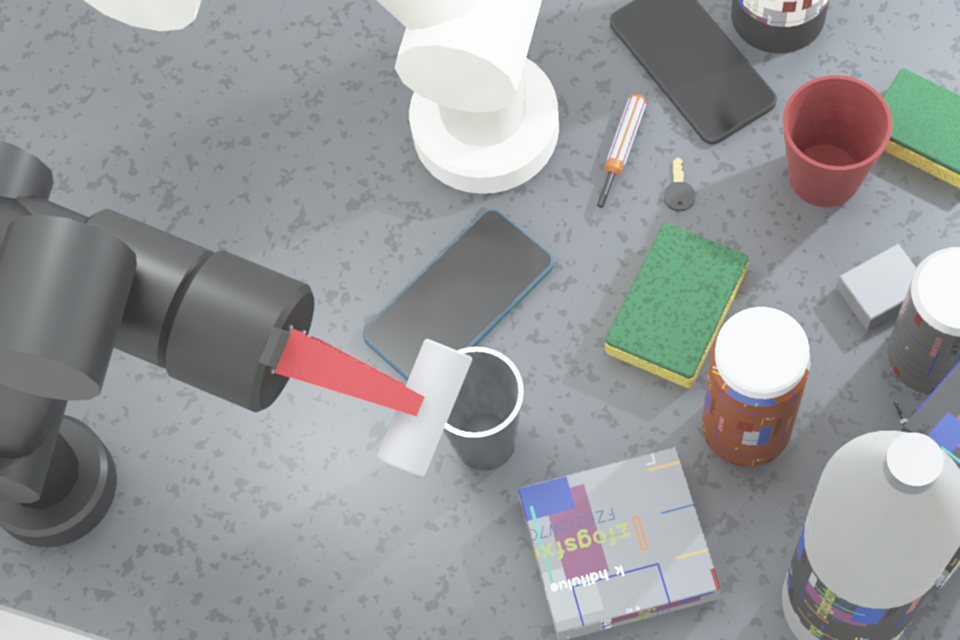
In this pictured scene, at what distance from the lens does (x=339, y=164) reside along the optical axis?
1.413 metres

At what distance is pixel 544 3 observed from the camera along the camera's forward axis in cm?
145.8

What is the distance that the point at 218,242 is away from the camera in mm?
1393

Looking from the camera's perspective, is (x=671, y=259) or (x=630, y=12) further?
(x=630, y=12)

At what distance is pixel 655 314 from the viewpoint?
1.317m

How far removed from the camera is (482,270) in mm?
1359

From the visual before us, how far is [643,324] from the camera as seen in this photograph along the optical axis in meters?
1.314

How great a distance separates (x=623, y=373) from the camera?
1.328 meters

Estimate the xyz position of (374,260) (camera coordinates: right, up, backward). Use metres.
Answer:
(-0.081, 0.046, -1.378)

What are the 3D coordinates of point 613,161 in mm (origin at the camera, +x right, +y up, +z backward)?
(103, 123, -1382)

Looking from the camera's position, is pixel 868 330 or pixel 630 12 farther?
pixel 630 12

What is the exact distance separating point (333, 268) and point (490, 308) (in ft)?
0.422

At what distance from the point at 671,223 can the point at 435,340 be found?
205 millimetres

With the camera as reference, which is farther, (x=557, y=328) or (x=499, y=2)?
(x=557, y=328)

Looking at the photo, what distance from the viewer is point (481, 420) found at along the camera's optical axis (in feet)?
4.319

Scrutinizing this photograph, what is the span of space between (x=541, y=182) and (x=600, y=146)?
56mm

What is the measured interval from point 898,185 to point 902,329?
165 millimetres
